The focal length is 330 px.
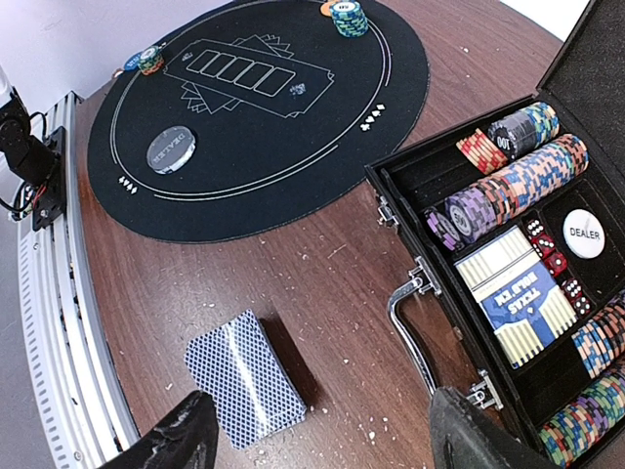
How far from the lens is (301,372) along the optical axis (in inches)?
9.41

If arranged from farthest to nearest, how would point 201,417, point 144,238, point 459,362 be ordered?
point 144,238, point 459,362, point 201,417

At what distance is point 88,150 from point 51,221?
0.115 m

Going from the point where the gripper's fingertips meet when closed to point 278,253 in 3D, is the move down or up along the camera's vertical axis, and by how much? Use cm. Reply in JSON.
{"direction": "up", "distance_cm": 3.6}

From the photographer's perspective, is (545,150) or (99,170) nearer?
(545,150)

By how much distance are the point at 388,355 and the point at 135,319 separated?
232 mm

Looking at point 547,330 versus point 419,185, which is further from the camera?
point 419,185

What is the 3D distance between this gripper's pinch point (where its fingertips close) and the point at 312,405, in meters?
0.156

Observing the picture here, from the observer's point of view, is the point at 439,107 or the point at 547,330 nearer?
the point at 547,330

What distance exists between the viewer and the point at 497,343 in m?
0.198

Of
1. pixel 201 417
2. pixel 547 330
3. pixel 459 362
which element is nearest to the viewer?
pixel 201 417

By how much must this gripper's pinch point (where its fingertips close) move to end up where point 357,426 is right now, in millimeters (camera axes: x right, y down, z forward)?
(28, 89, 124)

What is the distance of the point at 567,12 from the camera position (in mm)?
314

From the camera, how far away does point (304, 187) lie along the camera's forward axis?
302 millimetres

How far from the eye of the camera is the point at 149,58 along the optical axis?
0.415 meters

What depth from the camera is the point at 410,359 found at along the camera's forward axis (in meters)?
0.229

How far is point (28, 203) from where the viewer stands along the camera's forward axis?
0.366 meters

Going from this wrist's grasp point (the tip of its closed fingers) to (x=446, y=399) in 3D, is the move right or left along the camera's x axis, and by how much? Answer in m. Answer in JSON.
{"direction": "right", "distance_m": 0.037}

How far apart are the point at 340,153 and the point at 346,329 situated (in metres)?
0.162

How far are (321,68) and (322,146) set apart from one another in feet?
0.398

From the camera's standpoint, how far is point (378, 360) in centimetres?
23.4

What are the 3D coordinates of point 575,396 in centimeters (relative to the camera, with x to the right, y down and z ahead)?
(18.9, 12.0, 17.1)

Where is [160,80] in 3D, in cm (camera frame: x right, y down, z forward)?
(-23.2, -22.4, 42.1)

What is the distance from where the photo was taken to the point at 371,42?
374 millimetres

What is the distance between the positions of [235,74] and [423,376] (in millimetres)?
396

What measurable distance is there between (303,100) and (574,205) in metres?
0.300

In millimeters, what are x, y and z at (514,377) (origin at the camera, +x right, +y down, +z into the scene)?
(135, 100, 185)
